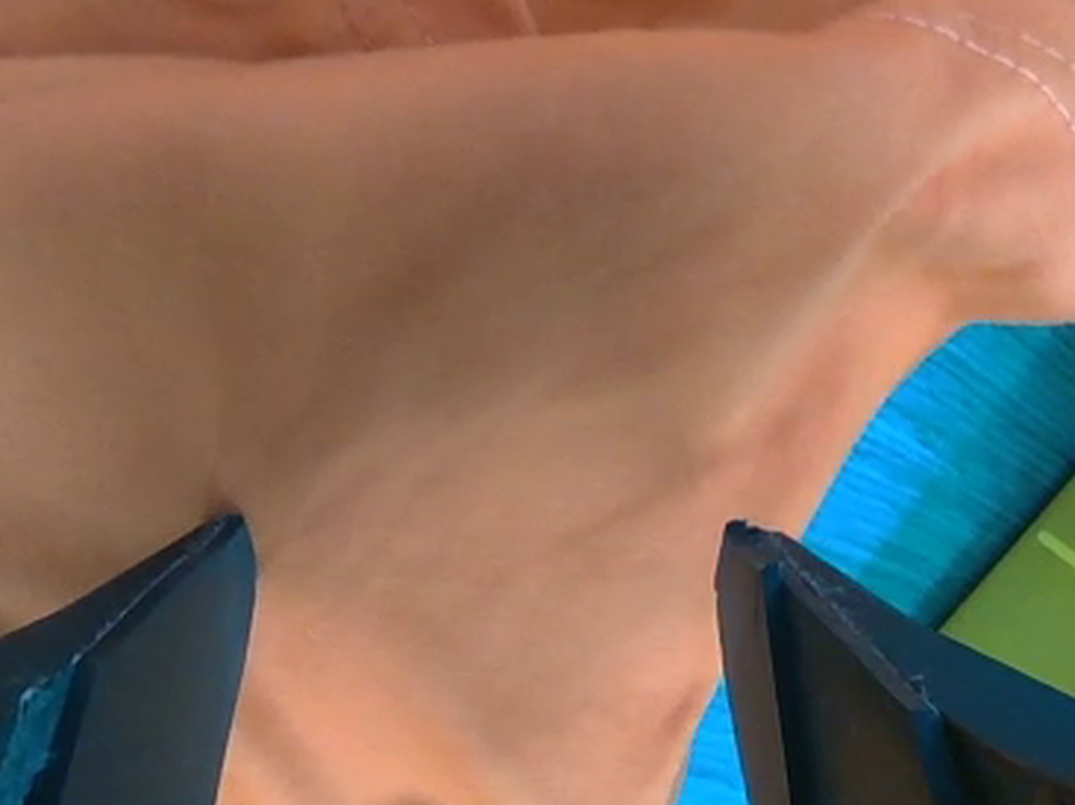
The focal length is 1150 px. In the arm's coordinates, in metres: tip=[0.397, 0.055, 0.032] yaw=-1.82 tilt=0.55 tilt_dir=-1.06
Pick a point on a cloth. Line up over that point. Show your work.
Cloth: pixel (436, 148)
Spot straight below the gripper: (472, 544)
Error right in the image ≈ -0.004 m
Error up in the image ≈ 0.053 m
Image right, in the arm's axes = (cos(yaw), sin(yaw)) = (cos(-1.82), sin(-1.82)) = (-0.247, -0.969)
Image up, in the arm's axes = (-sin(yaw), cos(yaw)) = (0.969, -0.247)
Move = error right * image right + error up * image up = -0.004 * (-0.247, -0.969) + 0.053 * (0.969, -0.247) = (0.052, -0.009) m
Target = tip + move = (0.397, 0.055) + (0.052, -0.009) = (0.449, 0.046) m
Distance to move = sqrt(0.052^2 + (-0.009)^2) = 0.053 m
Lined up to begin with (within 0.02 m)? 0.053 >= 0.02, so no
